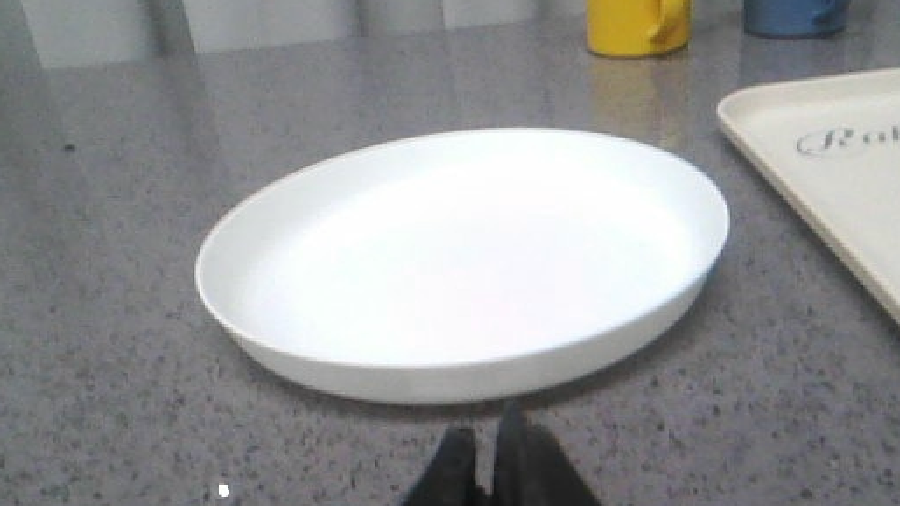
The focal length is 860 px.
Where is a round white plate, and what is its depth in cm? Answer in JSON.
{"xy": [473, 265], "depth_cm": 32.0}
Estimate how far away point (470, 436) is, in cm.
11.9
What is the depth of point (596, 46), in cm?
56.9
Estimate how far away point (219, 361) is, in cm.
27.9
